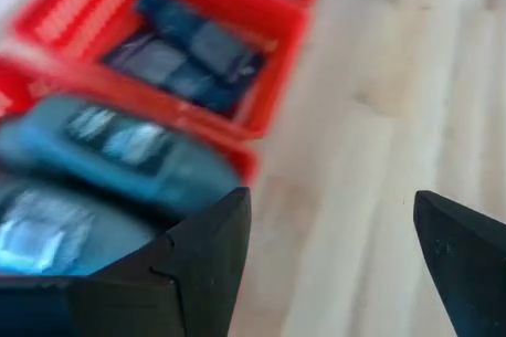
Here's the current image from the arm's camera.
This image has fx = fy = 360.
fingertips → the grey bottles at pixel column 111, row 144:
12.8 cm
